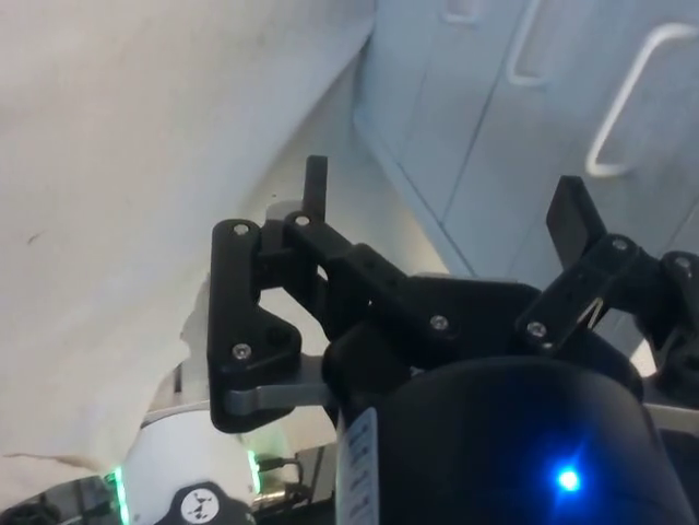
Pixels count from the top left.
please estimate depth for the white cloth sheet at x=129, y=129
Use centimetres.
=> 51.4
